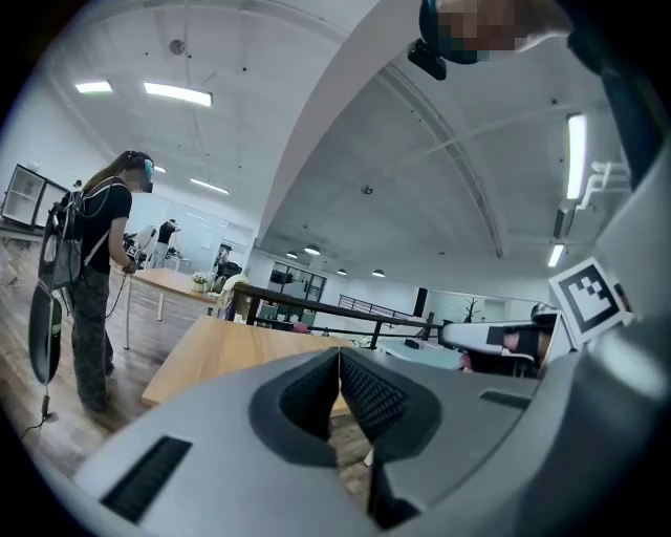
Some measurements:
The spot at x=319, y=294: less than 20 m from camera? Yes.
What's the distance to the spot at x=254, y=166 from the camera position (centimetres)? 346.0 cm.
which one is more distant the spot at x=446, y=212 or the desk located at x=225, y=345 The spot at x=446, y=212.
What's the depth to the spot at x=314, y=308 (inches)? 53.0 in.
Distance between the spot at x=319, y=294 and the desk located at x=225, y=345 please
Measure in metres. 5.964 m.
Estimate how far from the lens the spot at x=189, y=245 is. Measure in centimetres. 380.6 cm.
